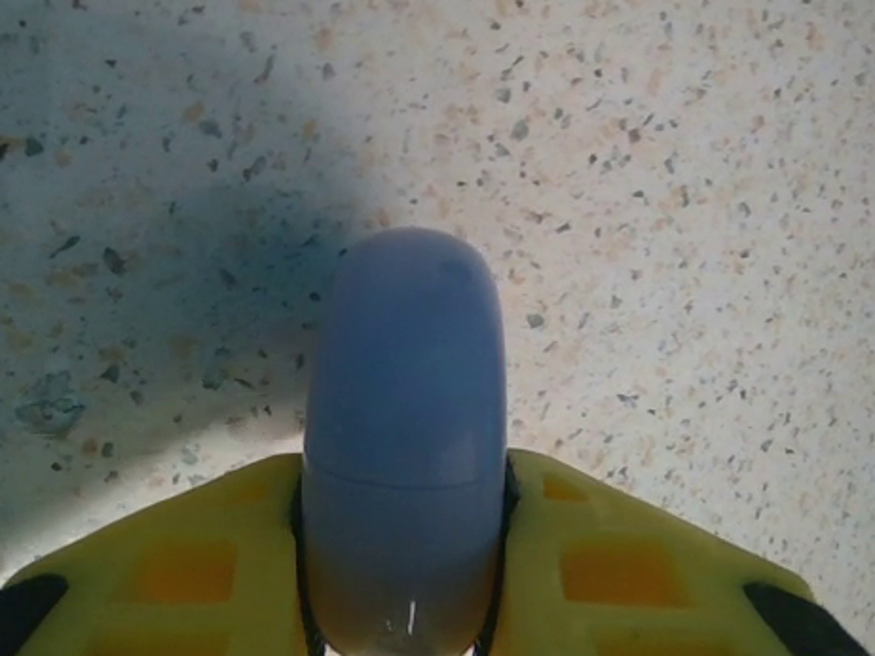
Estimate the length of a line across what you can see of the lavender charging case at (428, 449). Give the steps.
Physical size ≈ 1.9 cm
Endpoints: (304, 446), (505, 452)
Size in pixels = √((505 − 304)² + (452 − 446)²) = 201 px
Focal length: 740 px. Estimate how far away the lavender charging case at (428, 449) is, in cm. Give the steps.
Distance from the camera = focal length × physical size / size in pixels = 740 × 1.9 / 201 = 7.0 cm
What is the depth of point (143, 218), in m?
0.096
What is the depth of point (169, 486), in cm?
10.3
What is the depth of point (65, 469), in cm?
9.5
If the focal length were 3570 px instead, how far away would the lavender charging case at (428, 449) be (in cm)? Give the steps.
Distance from the camera = focal length × physical size / size in pixels = 3570 × 1.9 / 201 = 33.7 cm
